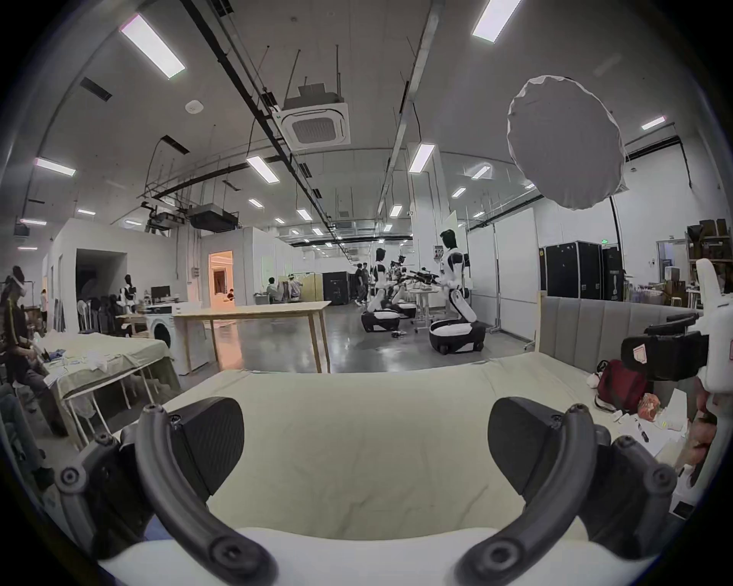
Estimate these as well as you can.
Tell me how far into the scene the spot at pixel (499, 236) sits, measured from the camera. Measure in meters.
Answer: Roughly 2.964 meters.
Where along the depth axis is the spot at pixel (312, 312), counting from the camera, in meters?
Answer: Roughly 1.887 meters.
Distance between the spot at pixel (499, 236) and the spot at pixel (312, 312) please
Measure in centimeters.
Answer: Roughly 300.0 centimeters.
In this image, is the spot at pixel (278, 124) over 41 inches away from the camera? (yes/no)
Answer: Yes.
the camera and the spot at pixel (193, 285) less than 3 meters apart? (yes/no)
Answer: No.
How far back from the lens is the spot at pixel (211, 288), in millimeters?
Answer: Roughly 6567 millimeters.
